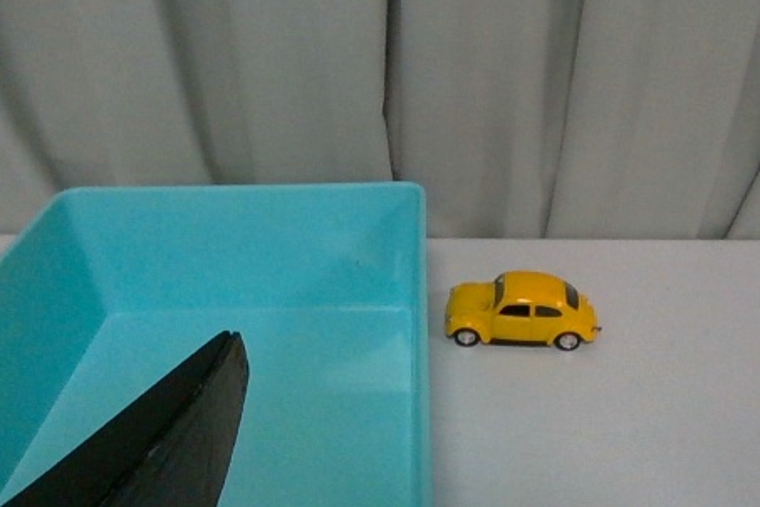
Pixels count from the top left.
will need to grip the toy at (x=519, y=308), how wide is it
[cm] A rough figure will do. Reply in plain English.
The width across the toy at (x=519, y=308) works out to 5 cm.
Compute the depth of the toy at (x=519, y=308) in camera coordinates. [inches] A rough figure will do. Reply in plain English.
Seen from the camera, the toy at (x=519, y=308) lies at a depth of 17 in.
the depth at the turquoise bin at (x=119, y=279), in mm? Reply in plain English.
Measured from the camera, the turquoise bin at (x=119, y=279) is 470 mm away.
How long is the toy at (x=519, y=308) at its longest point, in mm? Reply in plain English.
From one end to the other, the toy at (x=519, y=308) is roughly 100 mm.
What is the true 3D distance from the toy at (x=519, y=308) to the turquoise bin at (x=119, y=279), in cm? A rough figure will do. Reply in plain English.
The toy at (x=519, y=308) and the turquoise bin at (x=119, y=279) sit about 28 cm from each other.
